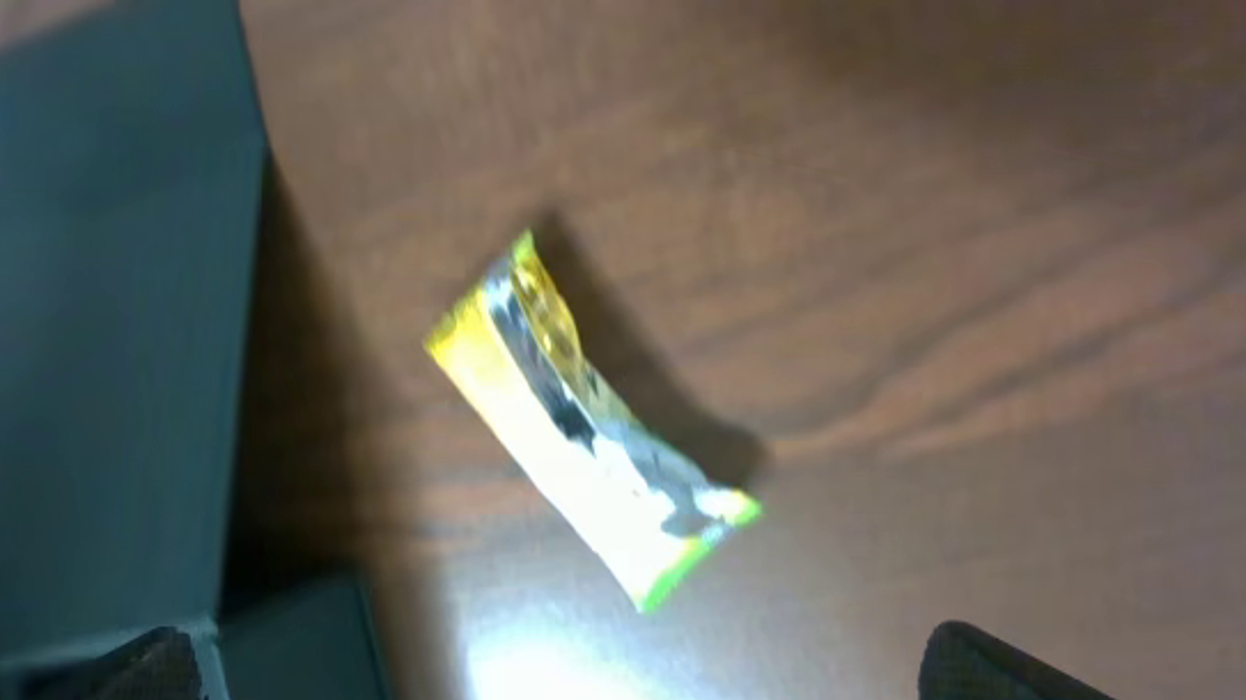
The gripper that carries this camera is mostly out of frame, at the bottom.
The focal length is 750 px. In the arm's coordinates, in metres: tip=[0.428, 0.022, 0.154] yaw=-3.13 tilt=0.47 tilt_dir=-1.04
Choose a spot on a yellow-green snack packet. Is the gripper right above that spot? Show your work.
Yellow-green snack packet: at (634, 494)
Going straight down, the gripper lands at: (657, 516)
Error right in the image: about -0.006 m
Error up in the image: about 0.006 m
Image right, in the arm's axes = (cos(yaw), sin(yaw)) = (cos(-3.13), sin(-3.13)) = (-1.000, -0.012)
Image up, in the arm's axes = (-sin(yaw), cos(yaw)) = (0.012, -1.000)
Move = error right * image right + error up * image up = -0.006 * (-1.000, -0.012) + 0.006 * (0.012, -1.000) = (0.006, -0.006) m
New position = tip + move = (0.428, 0.022) + (0.006, -0.006) = (0.434, 0.016) m
Distance to move = sqrt(0.006^2 + (-0.006)^2) = 0.008 m
Lined up (within 0.02 m)? 0.008 < 0.02, so yes
